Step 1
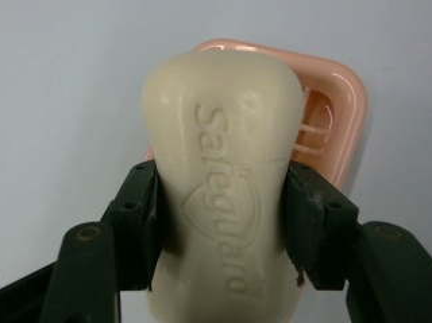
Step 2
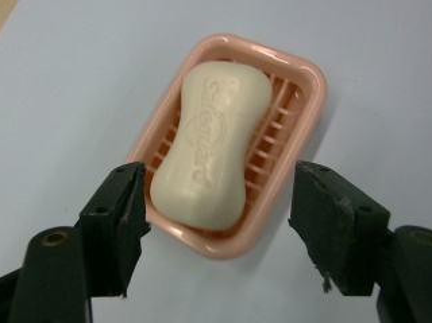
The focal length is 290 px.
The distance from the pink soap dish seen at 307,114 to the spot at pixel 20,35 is 0.26 m.
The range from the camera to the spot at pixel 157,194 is 0.15 m.
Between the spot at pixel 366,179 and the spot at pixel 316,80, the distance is 0.07 m.
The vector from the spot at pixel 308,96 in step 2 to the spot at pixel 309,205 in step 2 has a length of 0.09 m.
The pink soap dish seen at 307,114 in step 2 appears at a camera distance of 0.16 m.
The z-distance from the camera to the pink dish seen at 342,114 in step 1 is 0.12 m.
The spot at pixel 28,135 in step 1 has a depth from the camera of 0.20 m.
